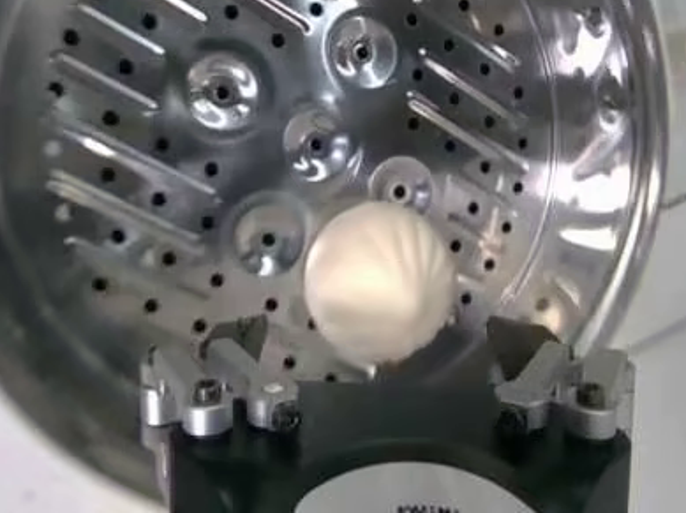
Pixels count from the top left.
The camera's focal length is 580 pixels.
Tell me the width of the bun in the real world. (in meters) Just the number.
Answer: 0.069
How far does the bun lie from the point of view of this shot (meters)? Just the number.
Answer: 0.259
